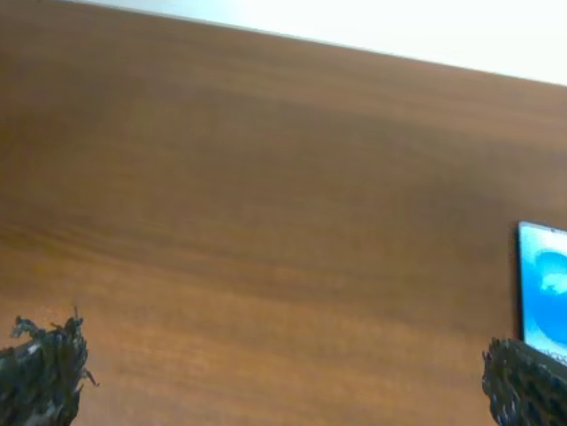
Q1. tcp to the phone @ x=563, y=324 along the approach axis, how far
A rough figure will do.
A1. approx. 24 cm

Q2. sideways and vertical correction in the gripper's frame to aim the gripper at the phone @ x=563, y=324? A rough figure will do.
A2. right: 25 cm and down: 20 cm

